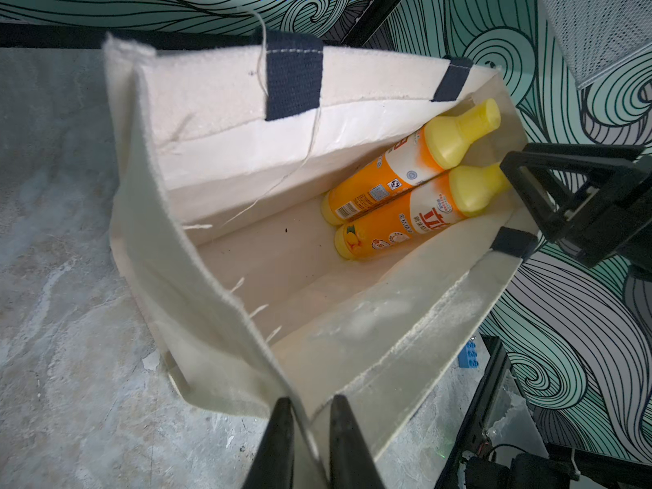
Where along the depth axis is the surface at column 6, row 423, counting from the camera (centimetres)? 18.7 cm
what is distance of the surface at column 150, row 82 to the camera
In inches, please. 3.0 in
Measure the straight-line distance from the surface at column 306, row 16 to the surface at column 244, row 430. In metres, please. 0.618 m
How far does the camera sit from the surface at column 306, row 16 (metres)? 0.504 m
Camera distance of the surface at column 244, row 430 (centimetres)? 28.7 cm
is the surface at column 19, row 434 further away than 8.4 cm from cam Yes
